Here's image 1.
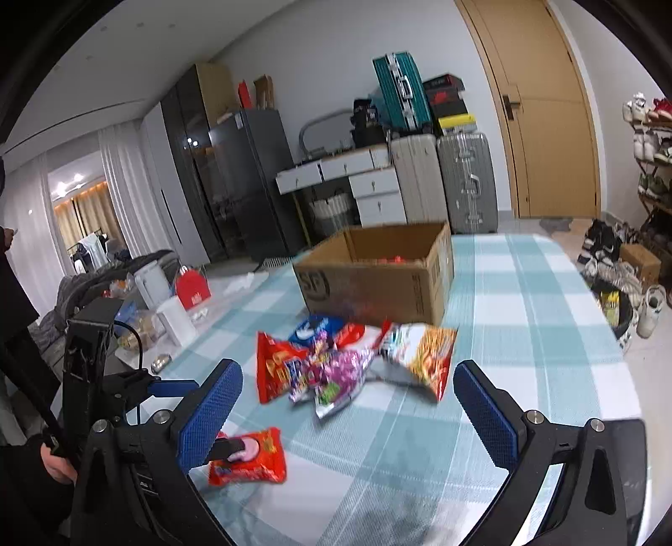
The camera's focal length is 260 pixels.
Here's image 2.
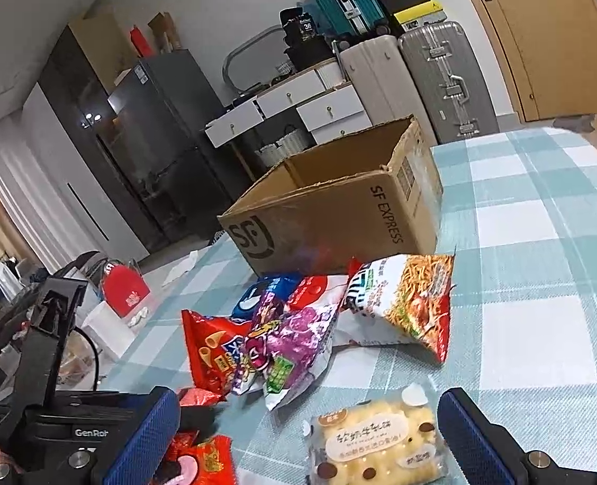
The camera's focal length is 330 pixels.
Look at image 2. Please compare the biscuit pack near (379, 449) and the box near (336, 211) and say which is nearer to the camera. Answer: The biscuit pack
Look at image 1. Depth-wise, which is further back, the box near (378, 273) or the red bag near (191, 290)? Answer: The red bag
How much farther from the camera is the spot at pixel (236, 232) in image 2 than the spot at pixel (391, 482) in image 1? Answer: 7.2 inches
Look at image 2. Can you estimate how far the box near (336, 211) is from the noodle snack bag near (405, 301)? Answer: 3.9 inches
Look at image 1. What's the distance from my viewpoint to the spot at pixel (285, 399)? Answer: 11.2 inches
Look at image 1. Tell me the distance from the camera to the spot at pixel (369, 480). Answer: 6.9 inches
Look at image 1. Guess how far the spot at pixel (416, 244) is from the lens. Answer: 16.2 inches
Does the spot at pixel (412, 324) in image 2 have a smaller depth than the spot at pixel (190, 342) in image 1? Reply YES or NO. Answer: YES
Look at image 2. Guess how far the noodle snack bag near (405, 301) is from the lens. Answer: 7.9 inches
